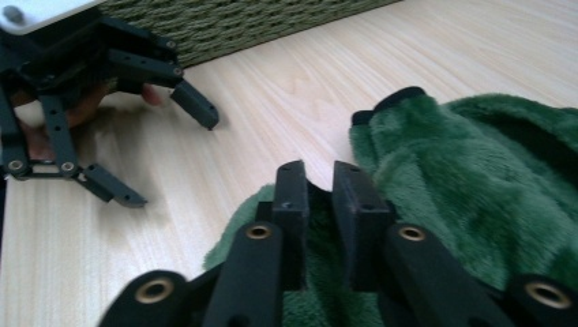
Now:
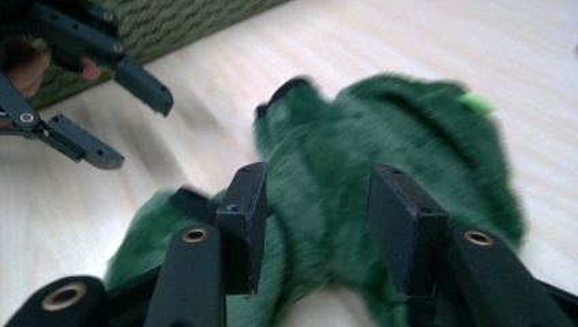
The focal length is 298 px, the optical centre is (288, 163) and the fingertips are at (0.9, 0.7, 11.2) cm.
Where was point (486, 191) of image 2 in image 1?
out of view
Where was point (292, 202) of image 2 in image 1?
[418, 215]
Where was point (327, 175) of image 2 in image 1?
[452, 195]
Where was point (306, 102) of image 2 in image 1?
[424, 115]
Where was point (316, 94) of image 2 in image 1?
[436, 108]
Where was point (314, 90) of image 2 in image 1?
[432, 104]
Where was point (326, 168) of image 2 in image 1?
[455, 187]
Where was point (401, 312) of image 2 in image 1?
out of view
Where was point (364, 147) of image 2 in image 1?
[498, 172]
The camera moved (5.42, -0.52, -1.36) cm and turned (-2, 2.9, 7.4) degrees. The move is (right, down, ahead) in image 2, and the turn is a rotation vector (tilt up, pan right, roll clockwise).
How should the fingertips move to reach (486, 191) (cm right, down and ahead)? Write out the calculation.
Match in image 1: out of view, so can't triangulate
Estimated depth ≈ 17.1 cm
Right of the camera = (x − centre x) × depth ÷ focal length = (486 − 288) × 17.1 ÷ 298 = 11.4 cm
Down from the camera = (y − centre y) × depth ÷ focal length = (191 − 163) × 17.1 ÷ 298 = 1.6 cm
From the fingertips = (right, down, depth) − fingertips = (11.4, 1.6, 17.1) − (0.9, 0.7, 11.2) = (10.5, 0.9, 5.9) cm
Between the fingers? no
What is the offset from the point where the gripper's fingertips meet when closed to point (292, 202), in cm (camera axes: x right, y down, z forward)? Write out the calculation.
Match in image 1: (418, 215)
Lens distortion: small
Corrected for the turn = (418, 215) rotated by (2, -2.9, -7.4) degrees = (405, 188)
Disparity in x = 405 − 292 = 113 px
Pixels from centre = 405 − 288 = 117 px
Depth = (focal length × move right − pixels from centre × move ahead) ÷ disparity = (298 × 5.42 − 117 × (-1.36)) ÷ 113 = (1615.16 − (-159.12)) ÷ 113 = 1774.28 ÷ 113 = 15.7 cm
Right of the camera = (x − centre x) × depth ÷ focal length = (292 − 288) × 15.7 ÷ 298 = 0.2 cm
Down from the camera = (y − centre y) × depth ÷ focal length = (202 − 163) × 15.7 ÷ 298 = 2.1 cm
From the fingertips = (right, down, depth) − fingertips = (0.2, 2.1, 15.7) − (0.9, 0.7, 11.2) = (-0.7, 1.4, 4.5) cm
Between the fingers? no
